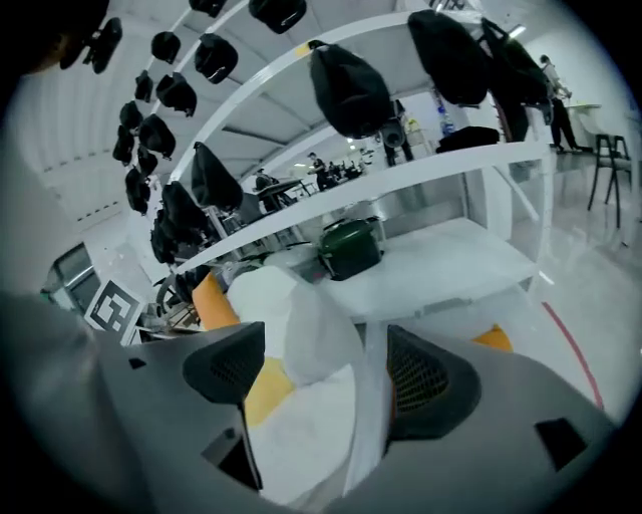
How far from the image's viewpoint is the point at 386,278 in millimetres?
652

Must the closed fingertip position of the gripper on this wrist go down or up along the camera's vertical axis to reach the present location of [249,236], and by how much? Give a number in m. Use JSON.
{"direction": "up", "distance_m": 0.110}

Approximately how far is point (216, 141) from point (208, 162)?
225 mm

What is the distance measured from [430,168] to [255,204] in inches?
73.06

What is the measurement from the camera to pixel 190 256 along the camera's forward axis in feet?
2.900

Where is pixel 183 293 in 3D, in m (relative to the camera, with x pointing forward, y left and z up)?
(0.806, 0.946, -0.281)

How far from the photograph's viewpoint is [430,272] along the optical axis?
0.549m

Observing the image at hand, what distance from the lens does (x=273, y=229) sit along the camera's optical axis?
0.467 meters

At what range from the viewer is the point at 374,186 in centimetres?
33.8

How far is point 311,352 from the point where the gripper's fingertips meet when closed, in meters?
0.260

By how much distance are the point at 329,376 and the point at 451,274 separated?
56.1cm

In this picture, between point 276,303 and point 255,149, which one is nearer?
point 276,303

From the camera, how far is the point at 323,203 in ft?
1.279

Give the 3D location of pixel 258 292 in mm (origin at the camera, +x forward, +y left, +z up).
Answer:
(589, 261, -166)

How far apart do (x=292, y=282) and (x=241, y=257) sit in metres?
1.189

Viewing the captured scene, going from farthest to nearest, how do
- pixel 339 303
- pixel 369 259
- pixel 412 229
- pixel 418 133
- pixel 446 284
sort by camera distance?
pixel 418 133 > pixel 412 229 > pixel 369 259 > pixel 339 303 > pixel 446 284

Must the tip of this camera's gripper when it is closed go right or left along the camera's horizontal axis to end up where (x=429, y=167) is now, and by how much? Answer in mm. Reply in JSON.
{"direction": "right", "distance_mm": 259}

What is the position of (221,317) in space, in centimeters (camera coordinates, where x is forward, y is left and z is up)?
(58.1, 45.2, -29.4)

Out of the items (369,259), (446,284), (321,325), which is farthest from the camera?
(369,259)

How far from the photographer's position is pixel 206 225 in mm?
556

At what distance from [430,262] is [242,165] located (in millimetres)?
1210

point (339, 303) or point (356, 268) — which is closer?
point (339, 303)

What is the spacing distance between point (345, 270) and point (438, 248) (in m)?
0.491

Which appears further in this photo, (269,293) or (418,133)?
(418,133)

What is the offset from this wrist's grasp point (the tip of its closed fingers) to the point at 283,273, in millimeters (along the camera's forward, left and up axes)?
(431, 131, -23)

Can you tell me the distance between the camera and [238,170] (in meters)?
0.894

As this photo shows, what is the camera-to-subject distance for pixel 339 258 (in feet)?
2.454
